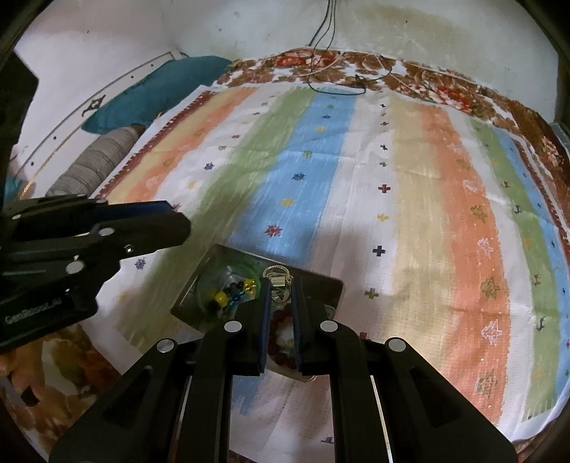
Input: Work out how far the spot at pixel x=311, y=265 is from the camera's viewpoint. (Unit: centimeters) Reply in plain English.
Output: 26.5 cm or so.
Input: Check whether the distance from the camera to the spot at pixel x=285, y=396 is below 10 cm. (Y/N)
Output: N
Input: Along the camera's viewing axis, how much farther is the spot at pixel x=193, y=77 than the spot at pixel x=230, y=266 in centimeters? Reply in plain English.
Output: Roughly 46.1 cm.
